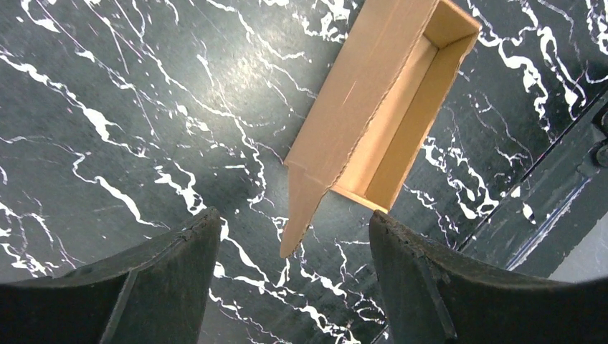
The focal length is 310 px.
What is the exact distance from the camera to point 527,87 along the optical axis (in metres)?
0.337

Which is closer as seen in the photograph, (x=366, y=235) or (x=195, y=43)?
(x=195, y=43)

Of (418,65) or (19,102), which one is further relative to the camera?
(418,65)

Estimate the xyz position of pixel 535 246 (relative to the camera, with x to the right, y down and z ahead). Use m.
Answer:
(0.283, 0.085, 0.366)

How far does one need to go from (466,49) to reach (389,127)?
9.3 cm

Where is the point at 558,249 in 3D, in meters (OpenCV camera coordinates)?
(0.317, 0.091, 0.373)

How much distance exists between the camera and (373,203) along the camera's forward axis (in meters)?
0.267

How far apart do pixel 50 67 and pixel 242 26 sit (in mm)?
157

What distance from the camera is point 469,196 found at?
0.339 meters

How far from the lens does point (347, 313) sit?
0.326 metres

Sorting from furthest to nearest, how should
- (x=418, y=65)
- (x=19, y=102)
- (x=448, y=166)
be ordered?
(x=448, y=166), (x=418, y=65), (x=19, y=102)

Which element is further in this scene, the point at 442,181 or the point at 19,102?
the point at 442,181

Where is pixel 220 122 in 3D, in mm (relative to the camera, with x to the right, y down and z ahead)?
(-69, -47, 276)

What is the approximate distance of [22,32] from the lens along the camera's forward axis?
0.237 meters

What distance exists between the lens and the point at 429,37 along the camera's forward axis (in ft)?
0.975

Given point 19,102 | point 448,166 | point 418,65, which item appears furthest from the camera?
point 448,166

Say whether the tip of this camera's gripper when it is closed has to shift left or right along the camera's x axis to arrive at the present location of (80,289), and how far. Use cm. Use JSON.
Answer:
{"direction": "left", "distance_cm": 3.5}

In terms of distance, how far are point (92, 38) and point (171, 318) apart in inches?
9.99

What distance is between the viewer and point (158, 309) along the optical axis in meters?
0.082

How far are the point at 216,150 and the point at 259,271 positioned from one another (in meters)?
0.123

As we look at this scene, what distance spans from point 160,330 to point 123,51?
246mm

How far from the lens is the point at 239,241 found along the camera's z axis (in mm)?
293

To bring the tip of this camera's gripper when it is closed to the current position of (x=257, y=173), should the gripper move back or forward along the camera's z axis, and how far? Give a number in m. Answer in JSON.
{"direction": "forward", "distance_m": 0.139}

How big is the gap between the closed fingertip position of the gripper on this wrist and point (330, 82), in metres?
0.158

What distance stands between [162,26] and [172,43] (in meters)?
0.015

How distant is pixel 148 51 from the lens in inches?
10.11

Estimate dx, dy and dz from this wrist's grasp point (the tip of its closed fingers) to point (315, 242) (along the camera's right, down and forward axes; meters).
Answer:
(0.019, 0.049, 0.159)
